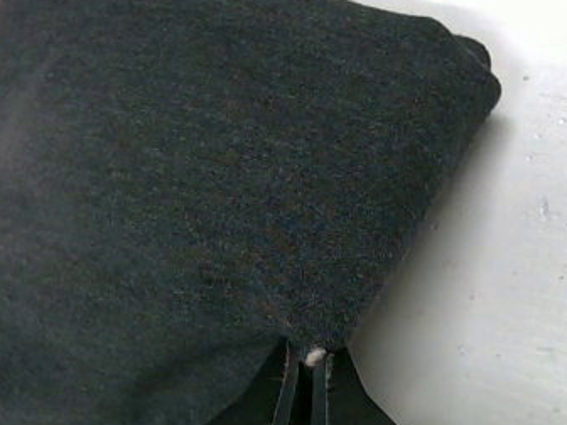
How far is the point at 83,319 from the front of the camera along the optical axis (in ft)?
0.620

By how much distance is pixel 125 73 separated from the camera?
0.623 feet

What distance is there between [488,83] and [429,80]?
0.048 feet

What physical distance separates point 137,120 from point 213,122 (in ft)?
0.077

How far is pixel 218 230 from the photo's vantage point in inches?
6.64

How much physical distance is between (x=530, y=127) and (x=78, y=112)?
0.126m

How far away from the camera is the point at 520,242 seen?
17.5 centimetres

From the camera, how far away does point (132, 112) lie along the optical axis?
7.34 inches

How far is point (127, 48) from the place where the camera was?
19.1 cm

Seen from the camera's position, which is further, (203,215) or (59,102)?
(59,102)

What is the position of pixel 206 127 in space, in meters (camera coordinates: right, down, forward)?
(-0.019, -0.022, 0.176)

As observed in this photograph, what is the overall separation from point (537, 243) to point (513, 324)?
2.2 centimetres

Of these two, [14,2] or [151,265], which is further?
[14,2]

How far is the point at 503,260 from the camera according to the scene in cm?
17.7

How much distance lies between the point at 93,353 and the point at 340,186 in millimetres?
85

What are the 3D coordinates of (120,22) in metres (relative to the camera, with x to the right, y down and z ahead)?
(-0.045, -0.053, 0.195)

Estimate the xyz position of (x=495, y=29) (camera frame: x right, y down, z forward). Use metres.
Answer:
(0.060, -0.052, 0.188)

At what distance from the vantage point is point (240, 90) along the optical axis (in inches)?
6.86

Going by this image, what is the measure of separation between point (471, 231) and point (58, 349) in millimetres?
124

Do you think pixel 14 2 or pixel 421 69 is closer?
pixel 421 69

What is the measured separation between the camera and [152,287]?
17.6 cm
